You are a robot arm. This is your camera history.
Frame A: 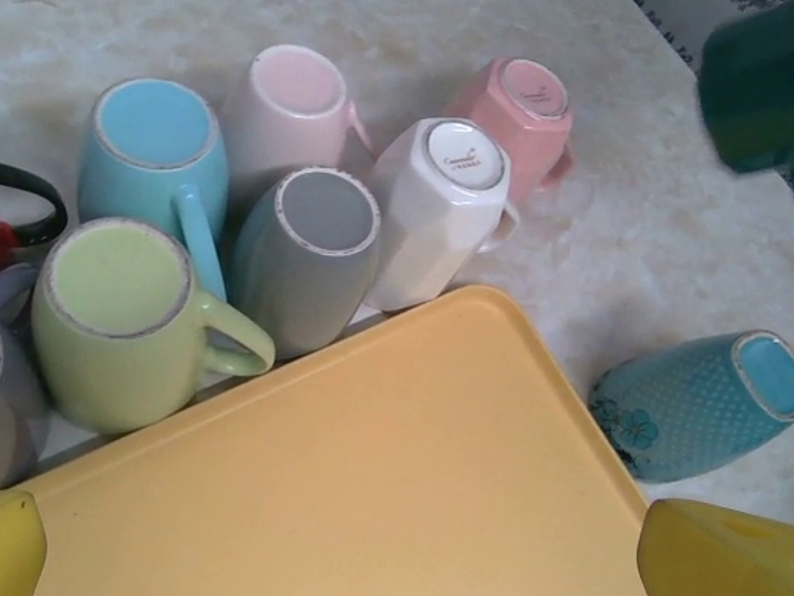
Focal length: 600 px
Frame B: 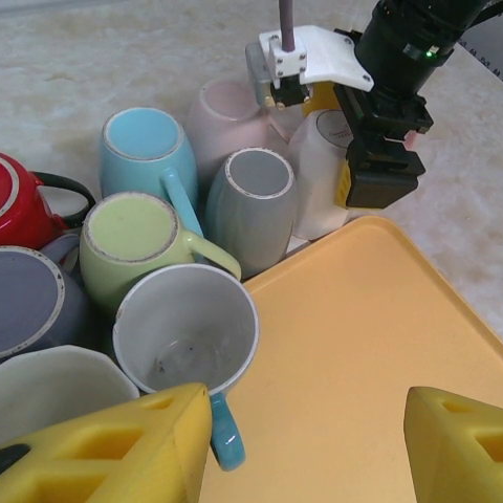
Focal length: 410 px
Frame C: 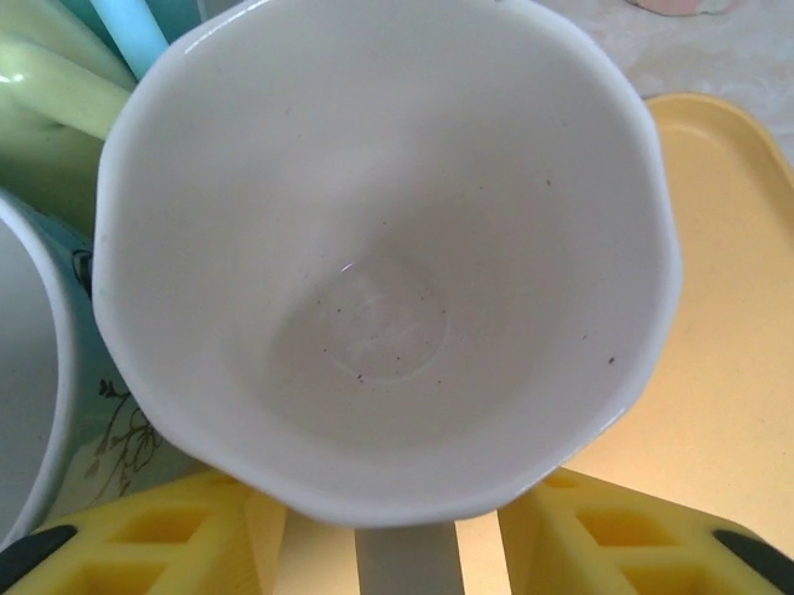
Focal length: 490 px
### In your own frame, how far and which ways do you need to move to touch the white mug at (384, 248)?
The fingertips need to go 0.2 cm to the left, 2.4 cm up and 6.5 cm forward.

